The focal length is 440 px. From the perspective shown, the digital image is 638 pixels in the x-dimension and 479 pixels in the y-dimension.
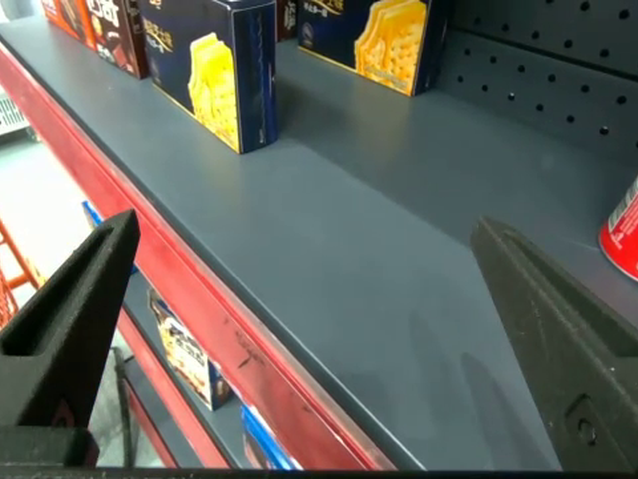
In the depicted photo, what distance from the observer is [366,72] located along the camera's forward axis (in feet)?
1.52

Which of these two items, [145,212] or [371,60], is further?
[371,60]

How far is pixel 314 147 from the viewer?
37.0 centimetres

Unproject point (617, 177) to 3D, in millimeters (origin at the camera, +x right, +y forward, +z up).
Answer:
(227, 355, 47)

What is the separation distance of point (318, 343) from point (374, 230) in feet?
0.32

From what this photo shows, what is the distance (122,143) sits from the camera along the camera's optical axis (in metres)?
0.36

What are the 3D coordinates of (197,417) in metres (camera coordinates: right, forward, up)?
(-0.163, 0.579, -0.240)

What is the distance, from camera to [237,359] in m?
0.26

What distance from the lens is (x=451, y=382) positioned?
23.1 centimetres

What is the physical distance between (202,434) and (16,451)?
588 mm

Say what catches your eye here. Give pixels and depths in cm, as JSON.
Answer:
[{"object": "grey shelf board", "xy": [386, 240], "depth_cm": 29.8}]

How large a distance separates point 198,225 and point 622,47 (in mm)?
333

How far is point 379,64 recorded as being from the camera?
0.45 meters

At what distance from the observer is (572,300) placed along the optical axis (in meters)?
0.10

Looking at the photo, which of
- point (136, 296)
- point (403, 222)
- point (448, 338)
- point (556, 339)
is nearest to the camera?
point (556, 339)

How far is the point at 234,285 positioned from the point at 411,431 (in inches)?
4.98

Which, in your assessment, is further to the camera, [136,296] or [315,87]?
[136,296]

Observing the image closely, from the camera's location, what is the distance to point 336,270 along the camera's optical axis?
27.7cm
